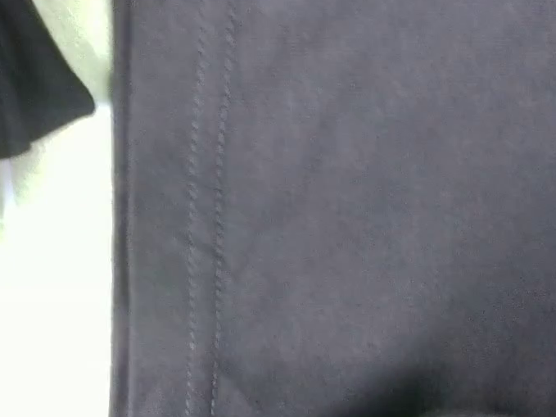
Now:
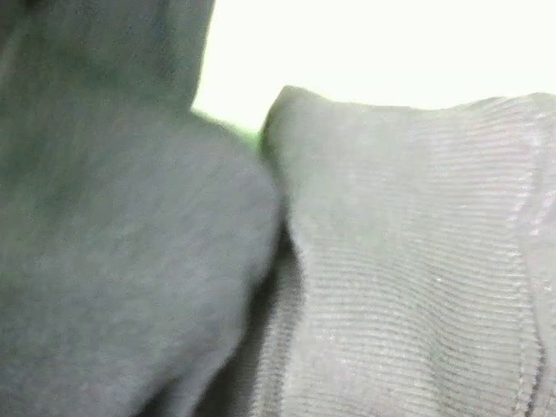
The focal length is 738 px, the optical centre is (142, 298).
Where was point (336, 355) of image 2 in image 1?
out of view
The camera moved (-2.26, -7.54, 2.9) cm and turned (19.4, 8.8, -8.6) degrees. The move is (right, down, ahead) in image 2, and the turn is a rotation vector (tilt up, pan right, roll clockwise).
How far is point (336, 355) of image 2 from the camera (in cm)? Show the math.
Same point in image 1: out of view, so can't triangulate
Depth by eye ≈ 12.1 cm
